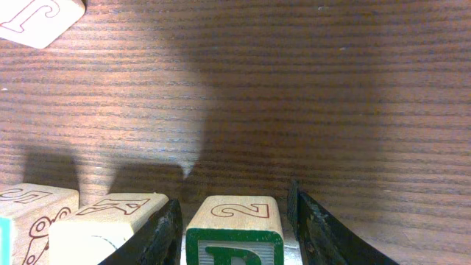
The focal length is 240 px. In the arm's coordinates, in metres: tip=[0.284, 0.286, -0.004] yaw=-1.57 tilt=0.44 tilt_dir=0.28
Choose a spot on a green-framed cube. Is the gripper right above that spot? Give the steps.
Green-framed cube: pixel (234, 212)
Going straight down, the gripper lands at: (232, 219)
Offset right in the image ≈ 0.003 m
Offset up in the image ≈ 0.007 m
Image right, in the arm's axes = (cos(yaw), sin(yaw)) = (cos(-1.57), sin(-1.57)) = (0.001, -1.000)
Image up, in the arm's axes = (-sin(yaw), cos(yaw)) = (1.000, 0.001)
Move = offset right * image right + offset up * image up = 0.003 * (0.001, -1.000) + 0.007 * (1.000, 0.001) = (0.007, -0.003) m
Goal = tip + move = (0.284, 0.286) + (0.007, -0.003) = (0.291, 0.283) m
Distance to move = sqrt(0.007^2 + (-0.003)^2) = 0.008 m
Lined up (within 0.02 m)? 0.008 < 0.02, so yes
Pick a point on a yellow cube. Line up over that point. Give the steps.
Yellow cube: pixel (104, 216)
Going straight down, the gripper lands at: (232, 219)
Offset right in the image ≈ -0.041 m
Offset up in the image ≈ 0.006 m
Image right, in the arm's axes = (cos(yaw), sin(yaw)) = (cos(-1.57), sin(-1.57)) = (0.001, -1.000)
Image up, in the arm's axes = (-sin(yaw), cos(yaw)) = (1.000, 0.001)
Move = offset right * image right + offset up * image up = -0.041 * (0.001, -1.000) + 0.006 * (1.000, 0.001) = (0.006, 0.041) m
Goal = tip + move = (0.284, 0.286) + (0.006, 0.041) = (0.290, 0.327) m
Distance to move = sqrt(0.006^2 + 0.041^2) = 0.041 m
Lined up to begin with (within 0.02 m)? 0.041 >= 0.02, so no
